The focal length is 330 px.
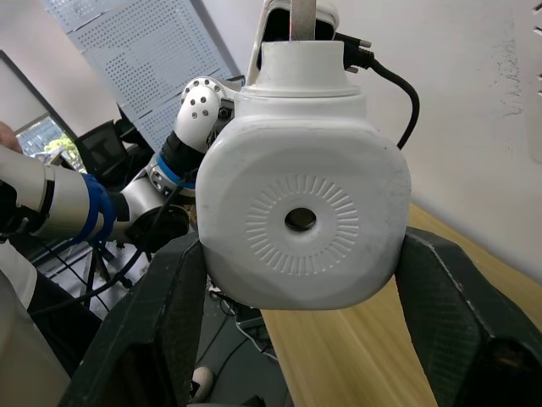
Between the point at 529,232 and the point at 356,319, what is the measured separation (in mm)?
204

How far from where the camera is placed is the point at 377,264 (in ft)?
0.29

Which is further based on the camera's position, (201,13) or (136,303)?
(201,13)

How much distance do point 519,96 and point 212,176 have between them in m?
0.28

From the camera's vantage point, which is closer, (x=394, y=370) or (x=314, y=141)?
(x=314, y=141)

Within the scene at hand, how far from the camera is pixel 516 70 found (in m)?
0.24

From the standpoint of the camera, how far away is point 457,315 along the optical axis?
0.06 meters

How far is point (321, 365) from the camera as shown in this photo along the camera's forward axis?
0.37 metres

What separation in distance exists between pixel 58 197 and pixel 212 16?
1.10m

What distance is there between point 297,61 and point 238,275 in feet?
0.19

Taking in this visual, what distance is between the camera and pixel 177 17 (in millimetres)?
1142

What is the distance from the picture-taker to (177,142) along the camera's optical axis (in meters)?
0.32

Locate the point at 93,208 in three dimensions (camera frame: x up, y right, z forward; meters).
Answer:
(-0.005, -0.168, 0.303)

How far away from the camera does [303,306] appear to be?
94 millimetres

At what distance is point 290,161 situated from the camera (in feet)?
0.26

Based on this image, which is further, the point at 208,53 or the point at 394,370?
the point at 208,53

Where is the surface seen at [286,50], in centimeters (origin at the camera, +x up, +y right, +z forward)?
(3.7, 0.3, 8.0)

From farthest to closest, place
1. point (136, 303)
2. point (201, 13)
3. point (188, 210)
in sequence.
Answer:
point (201, 13), point (188, 210), point (136, 303)

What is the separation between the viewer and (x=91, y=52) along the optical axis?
1.15 m

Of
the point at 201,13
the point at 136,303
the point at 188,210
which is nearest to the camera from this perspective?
the point at 136,303

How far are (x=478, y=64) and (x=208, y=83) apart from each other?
0.23 meters

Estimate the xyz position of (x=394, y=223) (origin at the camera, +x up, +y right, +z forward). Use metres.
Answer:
(-0.005, 0.031, 0.086)

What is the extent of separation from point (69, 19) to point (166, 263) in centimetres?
136.9
